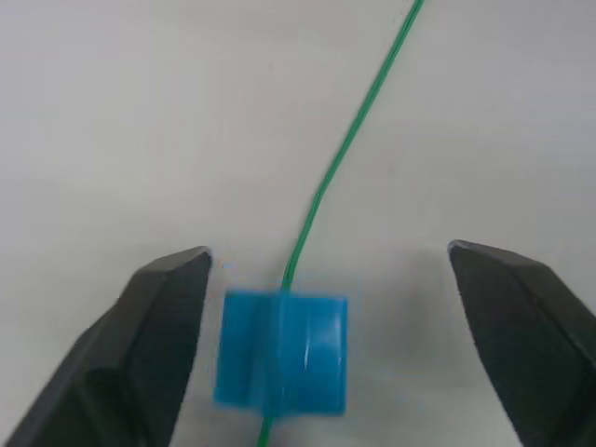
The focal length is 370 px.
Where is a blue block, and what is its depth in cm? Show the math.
Pixel: (282, 350)
Edge pixels: (219, 352), (346, 355)
Size in pixels = sqrt((346 - 219)^2 + (355 - 352)^2) = 127 px
Real size ≈ 3.2 cm
Depth = focal length * real size / size in pixels = 370 * 3.2 / 127 = 9.3 cm
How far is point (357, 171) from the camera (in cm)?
12.5
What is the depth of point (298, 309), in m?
0.090
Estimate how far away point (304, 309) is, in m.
0.090
